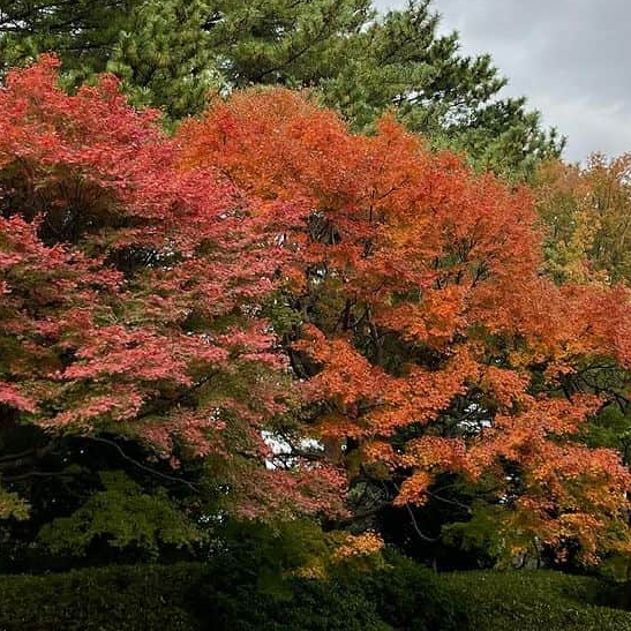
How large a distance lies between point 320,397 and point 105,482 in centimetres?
227

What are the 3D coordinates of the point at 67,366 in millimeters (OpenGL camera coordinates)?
(-1796, -357, -7059)

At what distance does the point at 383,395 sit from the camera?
9933mm

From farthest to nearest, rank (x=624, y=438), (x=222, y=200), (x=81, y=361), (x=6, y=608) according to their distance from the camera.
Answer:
(x=624, y=438) > (x=6, y=608) > (x=222, y=200) > (x=81, y=361)

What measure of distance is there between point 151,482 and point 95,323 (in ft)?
18.3

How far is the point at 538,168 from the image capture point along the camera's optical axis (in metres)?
21.3

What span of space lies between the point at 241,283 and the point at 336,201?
2531 mm

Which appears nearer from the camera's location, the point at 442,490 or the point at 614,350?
the point at 614,350

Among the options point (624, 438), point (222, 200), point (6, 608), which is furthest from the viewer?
point (624, 438)

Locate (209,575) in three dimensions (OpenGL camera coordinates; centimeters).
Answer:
(-118, -289, -1105)

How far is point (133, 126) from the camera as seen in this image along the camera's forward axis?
26.6 feet

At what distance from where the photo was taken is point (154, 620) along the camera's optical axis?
1073 cm

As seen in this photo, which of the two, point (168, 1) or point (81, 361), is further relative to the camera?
point (168, 1)

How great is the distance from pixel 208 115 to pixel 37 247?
4361 mm

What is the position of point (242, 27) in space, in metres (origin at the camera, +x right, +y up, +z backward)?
(-1.43, 5.69, -18.55)

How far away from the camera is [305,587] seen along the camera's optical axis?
11.0m

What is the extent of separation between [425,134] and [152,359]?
14.8 metres

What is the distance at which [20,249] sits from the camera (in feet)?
22.7

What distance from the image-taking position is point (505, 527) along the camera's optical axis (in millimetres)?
10635

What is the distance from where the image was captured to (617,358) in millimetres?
11378

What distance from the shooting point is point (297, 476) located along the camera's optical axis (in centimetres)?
896

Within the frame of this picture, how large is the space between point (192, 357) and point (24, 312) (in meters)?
1.26

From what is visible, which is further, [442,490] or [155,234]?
[442,490]
